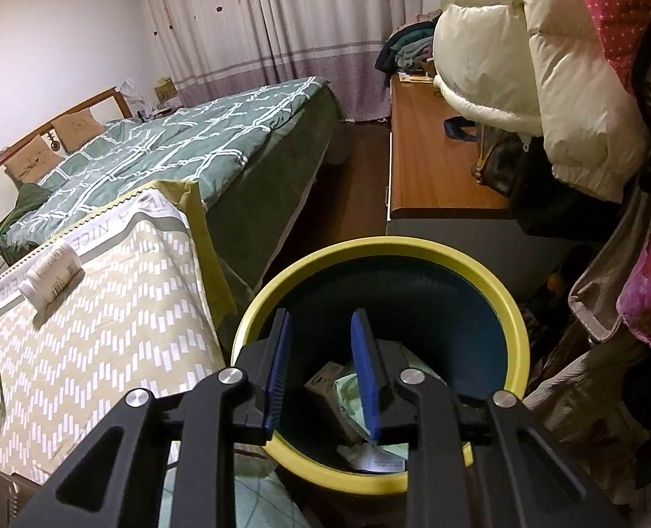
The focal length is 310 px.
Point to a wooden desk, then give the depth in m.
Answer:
(437,166), 0.658 m

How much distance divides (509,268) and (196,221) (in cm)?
62.0

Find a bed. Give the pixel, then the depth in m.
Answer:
(163, 142), 1.321 m

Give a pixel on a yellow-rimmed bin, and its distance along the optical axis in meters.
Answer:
(380,261), 0.305 meters

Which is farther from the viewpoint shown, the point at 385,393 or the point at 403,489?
the point at 403,489

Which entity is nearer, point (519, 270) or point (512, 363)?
point (512, 363)

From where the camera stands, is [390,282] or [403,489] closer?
[403,489]

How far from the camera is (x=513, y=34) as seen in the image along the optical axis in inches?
6.65

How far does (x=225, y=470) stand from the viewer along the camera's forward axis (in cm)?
5.2

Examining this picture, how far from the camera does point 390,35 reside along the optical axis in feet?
6.907

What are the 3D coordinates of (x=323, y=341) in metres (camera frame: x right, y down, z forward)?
(-0.002, 0.085, 0.327)

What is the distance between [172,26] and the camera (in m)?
2.187

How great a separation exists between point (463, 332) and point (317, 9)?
2.891m

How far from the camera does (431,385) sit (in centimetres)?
7.3

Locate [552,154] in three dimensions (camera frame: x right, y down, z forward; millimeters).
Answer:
(190, -87, 190)

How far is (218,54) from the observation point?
2407 millimetres

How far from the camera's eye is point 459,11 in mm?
207

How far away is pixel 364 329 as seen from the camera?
4.09 inches

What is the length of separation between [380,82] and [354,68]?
0.268 m
